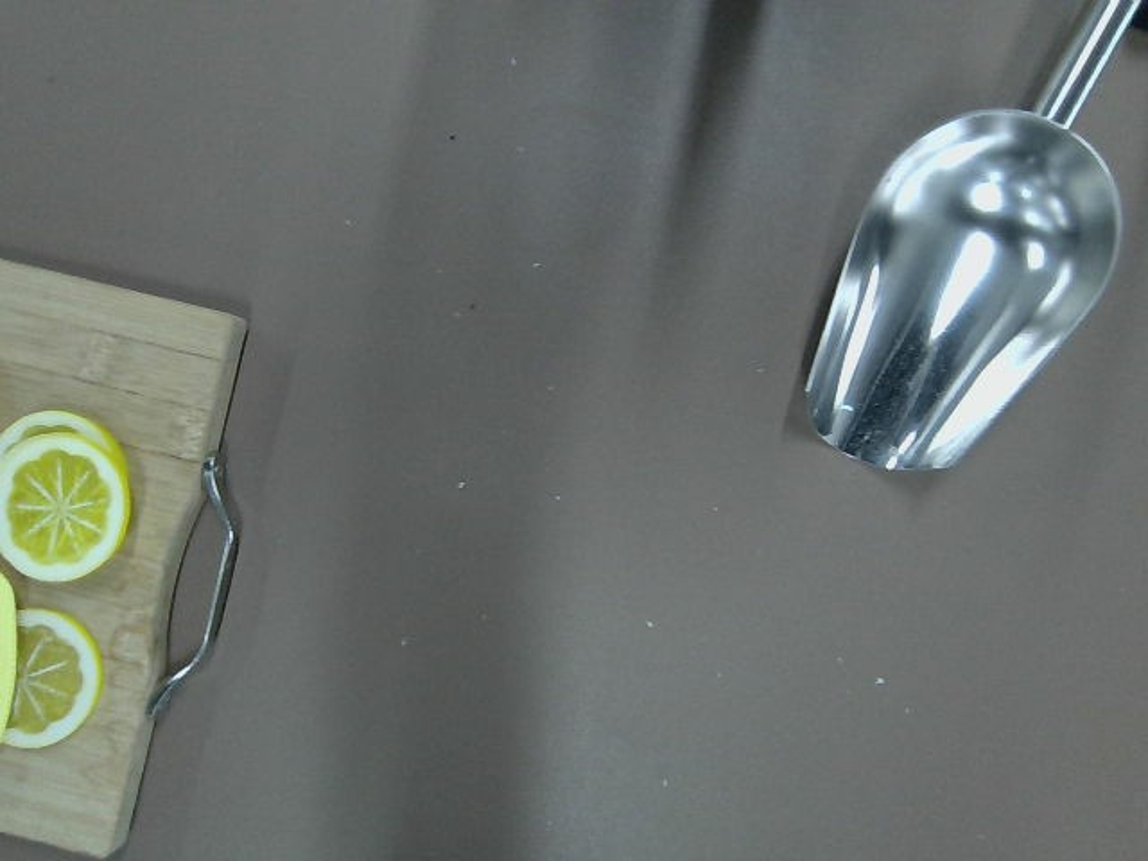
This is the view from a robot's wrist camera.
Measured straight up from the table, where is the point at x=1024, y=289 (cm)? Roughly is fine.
3 centimetres
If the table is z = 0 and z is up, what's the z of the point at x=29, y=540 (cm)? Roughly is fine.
3 centimetres
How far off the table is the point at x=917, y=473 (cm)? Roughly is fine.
0 centimetres
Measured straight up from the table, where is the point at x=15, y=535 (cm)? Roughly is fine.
3 centimetres
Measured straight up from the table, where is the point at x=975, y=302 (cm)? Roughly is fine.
3 centimetres
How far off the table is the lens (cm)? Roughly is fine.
37 centimetres
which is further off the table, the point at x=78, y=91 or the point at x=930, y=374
The point at x=930, y=374
